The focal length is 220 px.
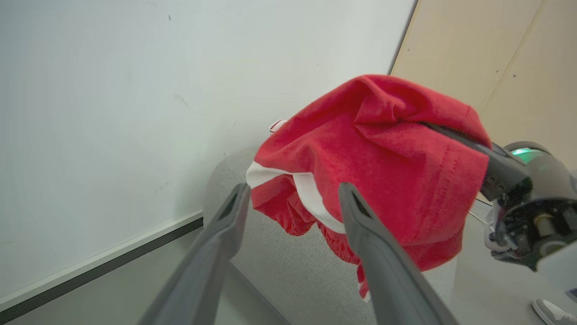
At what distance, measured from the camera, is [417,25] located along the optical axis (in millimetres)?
1042

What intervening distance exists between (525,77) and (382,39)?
69.1 centimetres

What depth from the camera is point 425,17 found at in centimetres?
100.5

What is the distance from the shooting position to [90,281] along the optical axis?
20.66 inches

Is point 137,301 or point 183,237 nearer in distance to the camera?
point 137,301

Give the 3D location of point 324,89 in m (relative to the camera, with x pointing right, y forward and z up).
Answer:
(0.160, 0.998, 0.378)

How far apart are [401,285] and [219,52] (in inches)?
24.52

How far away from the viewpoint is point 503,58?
843 mm

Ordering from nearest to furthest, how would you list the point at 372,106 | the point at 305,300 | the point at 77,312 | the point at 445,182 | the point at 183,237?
1. the point at 445,182
2. the point at 372,106
3. the point at 305,300
4. the point at 77,312
5. the point at 183,237

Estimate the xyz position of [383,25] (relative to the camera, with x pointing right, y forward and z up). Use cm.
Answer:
(50.8, 115.4, 78.6)

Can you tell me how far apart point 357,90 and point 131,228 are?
657 mm

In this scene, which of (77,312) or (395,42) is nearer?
(77,312)

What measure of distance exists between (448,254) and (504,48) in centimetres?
116.3

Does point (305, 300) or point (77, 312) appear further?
point (77, 312)

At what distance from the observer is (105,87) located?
400 millimetres

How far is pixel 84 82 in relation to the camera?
371 millimetres

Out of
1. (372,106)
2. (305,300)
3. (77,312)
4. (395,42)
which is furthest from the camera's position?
(395,42)

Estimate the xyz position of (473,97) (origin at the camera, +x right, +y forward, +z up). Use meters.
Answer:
(0.830, 0.961, 0.337)

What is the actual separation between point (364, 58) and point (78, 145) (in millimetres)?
1230

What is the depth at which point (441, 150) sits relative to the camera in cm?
12.4

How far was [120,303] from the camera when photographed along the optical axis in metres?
0.527

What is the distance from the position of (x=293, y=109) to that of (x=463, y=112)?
79.3 centimetres

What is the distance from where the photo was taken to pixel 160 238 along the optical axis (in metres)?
0.649
